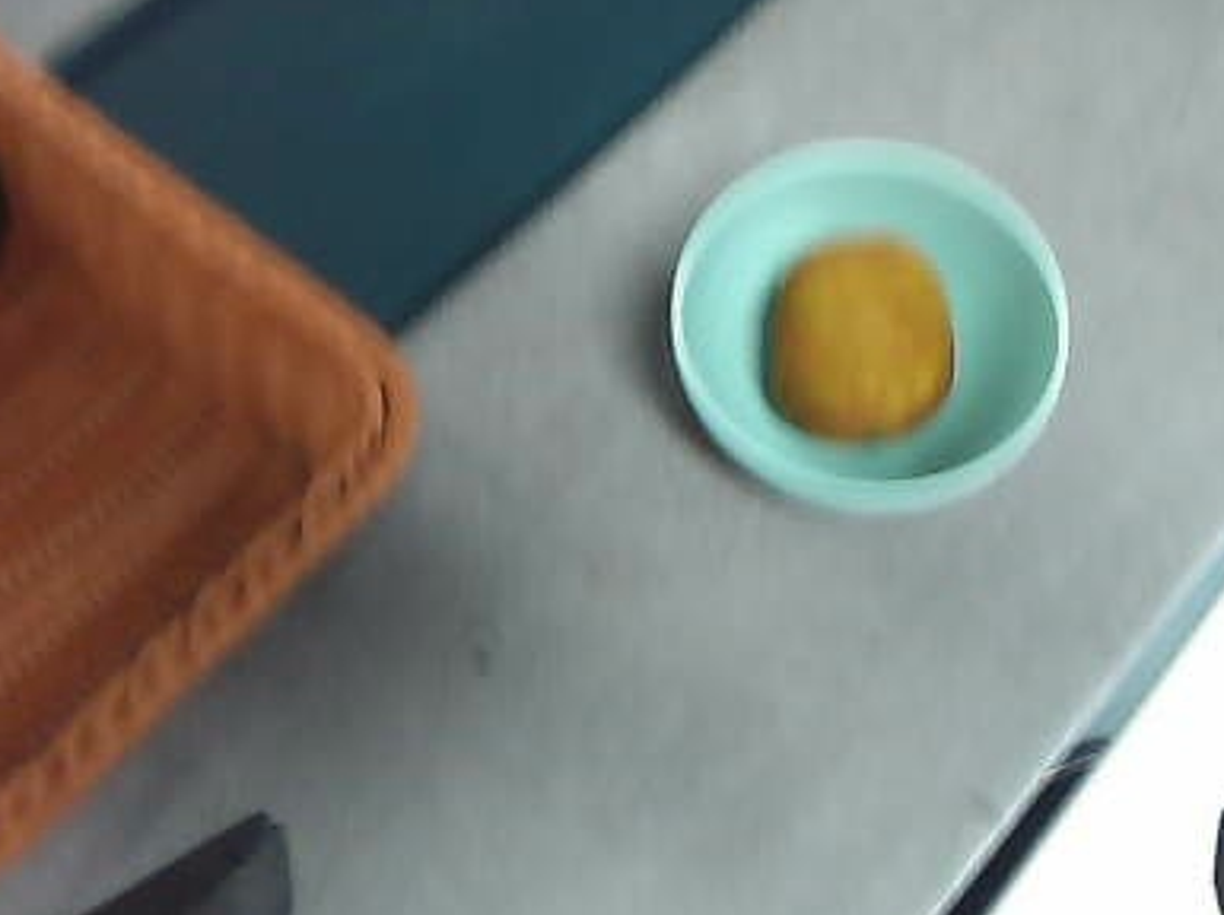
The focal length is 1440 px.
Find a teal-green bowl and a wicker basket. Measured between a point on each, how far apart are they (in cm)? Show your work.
Teal-green bowl: at (815, 195), depth ~ 46.5 cm
Wicker basket: at (144, 420), depth ~ 45.5 cm
Difference in the image plane ~ 22.4 cm
Depth difference = 46.5 - 45.5 = 1.0 cm
Distance = sqrt(difference in the image plane**2 + depth difference**2) = sqrt(22.4**2 + 1.0**2) = 22.4 cm
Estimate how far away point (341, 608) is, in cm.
44.5
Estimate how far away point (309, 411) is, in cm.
43.3
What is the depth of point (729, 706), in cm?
44.2
